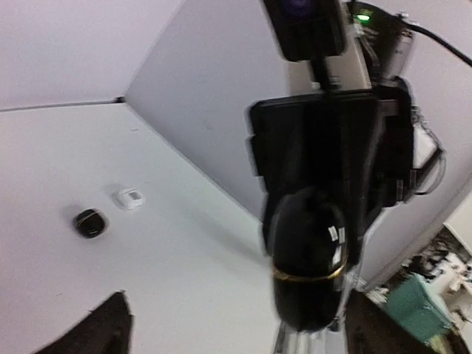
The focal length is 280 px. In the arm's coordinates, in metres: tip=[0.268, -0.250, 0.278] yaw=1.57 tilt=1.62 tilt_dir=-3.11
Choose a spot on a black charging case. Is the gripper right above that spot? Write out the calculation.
Black charging case: at (308, 253)
Going straight down, the gripper lands at: (239, 311)
Error right in the image ≈ -0.002 m
Error up in the image ≈ -0.005 m (measured parallel to the ground, though from here the point appears above the landing spot)
Image right, in the arm's axes = (cos(yaw), sin(yaw)) = (cos(1.57), sin(1.57)) = (0.001, 1.000)
Image up, in the arm's axes = (-sin(yaw), cos(yaw)) = (-1.000, 0.001)
Move = error right × image right + error up × image up = -0.002 × (0.001, 1.000) + (-0.005) × (-1.000, 0.001) = (0.005, -0.002) m
Goal = tip + move = (0.268, -0.250) + (0.005, -0.002) = (0.273, -0.252) m
Length of the move = √(0.005² + (-0.002)²) = 0.005 m
Lined up (within 0.02 m)? 0.005 < 0.02, so yes
